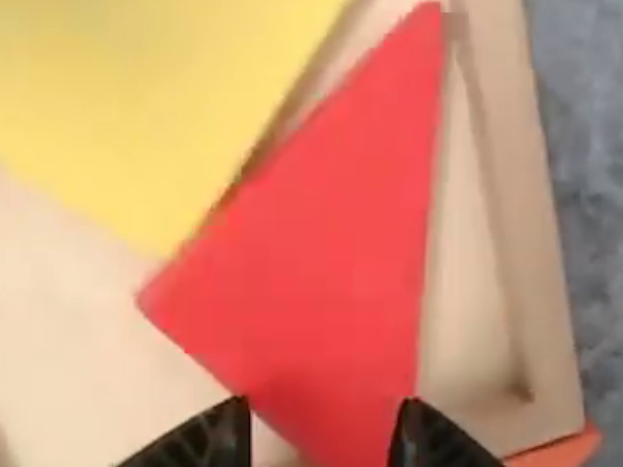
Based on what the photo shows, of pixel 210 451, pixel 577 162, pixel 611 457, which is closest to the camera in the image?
pixel 210 451

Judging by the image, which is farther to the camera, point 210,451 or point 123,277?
point 123,277

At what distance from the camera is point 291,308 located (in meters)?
0.14

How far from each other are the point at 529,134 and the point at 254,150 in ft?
0.16

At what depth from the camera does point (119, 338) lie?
0.481 feet

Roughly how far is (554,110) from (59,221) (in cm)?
9.2

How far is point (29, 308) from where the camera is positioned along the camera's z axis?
14.2 centimetres

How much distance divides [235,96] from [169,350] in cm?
4.9

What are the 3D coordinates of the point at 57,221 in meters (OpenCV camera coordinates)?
(-0.044, -0.002, 0.138)

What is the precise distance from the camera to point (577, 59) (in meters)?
0.15

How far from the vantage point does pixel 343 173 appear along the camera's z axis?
0.459ft

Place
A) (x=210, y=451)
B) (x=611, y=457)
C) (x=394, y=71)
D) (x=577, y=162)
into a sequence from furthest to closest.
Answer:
1. (x=611, y=457)
2. (x=577, y=162)
3. (x=394, y=71)
4. (x=210, y=451)

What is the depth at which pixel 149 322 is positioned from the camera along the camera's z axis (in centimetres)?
14.7

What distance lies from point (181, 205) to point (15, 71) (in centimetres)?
3.3

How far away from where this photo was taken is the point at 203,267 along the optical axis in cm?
13.9

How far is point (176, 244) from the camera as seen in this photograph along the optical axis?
139 millimetres

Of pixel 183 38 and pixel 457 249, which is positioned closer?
pixel 183 38

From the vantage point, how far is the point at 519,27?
0.14 meters

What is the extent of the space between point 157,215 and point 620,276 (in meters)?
0.10

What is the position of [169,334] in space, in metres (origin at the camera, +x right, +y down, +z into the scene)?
(-0.025, 0.018, 0.141)

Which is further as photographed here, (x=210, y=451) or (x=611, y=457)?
(x=611, y=457)

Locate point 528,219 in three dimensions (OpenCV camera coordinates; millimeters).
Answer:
(39, -2, 149)
